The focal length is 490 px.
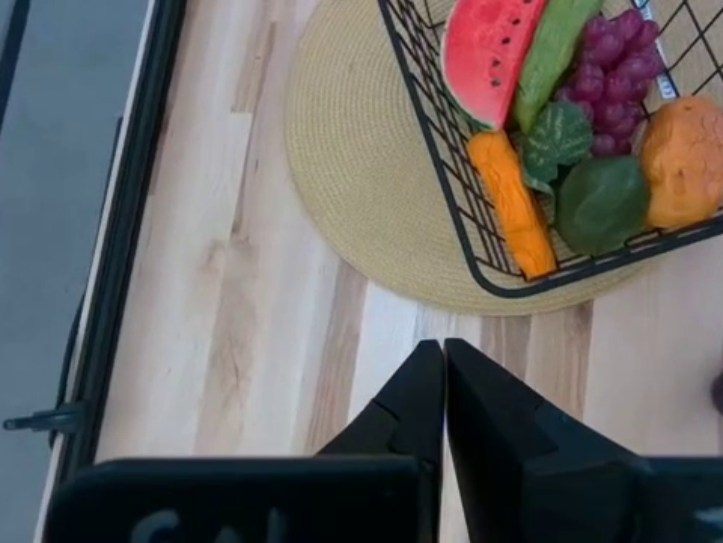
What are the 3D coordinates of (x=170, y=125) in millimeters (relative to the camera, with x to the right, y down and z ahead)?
(-181, -138, 477)

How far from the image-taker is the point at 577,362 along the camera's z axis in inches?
13.67

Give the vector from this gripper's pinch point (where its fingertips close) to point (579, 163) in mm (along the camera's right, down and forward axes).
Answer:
(131, -93, 214)

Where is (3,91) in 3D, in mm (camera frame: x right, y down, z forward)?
(-1229, -619, 1757)

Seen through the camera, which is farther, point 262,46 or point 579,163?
point 262,46

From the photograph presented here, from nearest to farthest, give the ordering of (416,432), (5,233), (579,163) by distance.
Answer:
(416,432) → (579,163) → (5,233)

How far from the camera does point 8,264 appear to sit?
1647 millimetres

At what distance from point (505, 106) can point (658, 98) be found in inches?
5.03

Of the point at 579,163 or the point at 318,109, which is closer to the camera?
the point at 579,163

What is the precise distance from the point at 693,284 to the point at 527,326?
0.395 feet

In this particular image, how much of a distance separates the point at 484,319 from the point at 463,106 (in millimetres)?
159

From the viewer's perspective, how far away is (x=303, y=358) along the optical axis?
407mm

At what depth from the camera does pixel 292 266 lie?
0.421 m

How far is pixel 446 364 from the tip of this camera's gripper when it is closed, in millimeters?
18

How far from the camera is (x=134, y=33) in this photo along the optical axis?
1635 millimetres

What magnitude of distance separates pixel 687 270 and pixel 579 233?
0.092 metres

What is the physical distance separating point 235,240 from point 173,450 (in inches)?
7.39

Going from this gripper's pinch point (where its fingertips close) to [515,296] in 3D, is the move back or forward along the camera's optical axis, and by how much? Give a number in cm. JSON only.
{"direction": "forward", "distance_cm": 14.0}

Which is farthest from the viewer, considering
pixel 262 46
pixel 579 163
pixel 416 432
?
pixel 262 46

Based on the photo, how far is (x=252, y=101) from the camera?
1.498 ft

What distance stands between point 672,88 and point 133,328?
1.619 ft

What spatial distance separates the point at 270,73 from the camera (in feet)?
1.496

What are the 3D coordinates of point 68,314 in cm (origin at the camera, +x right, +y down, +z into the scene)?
(-89.9, 13.3, 155.3)

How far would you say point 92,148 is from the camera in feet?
5.307

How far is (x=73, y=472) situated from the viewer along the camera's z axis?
43.3cm

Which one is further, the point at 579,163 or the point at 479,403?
the point at 579,163

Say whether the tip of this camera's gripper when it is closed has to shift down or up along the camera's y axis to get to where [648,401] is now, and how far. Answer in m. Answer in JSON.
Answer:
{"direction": "down", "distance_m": 0.072}
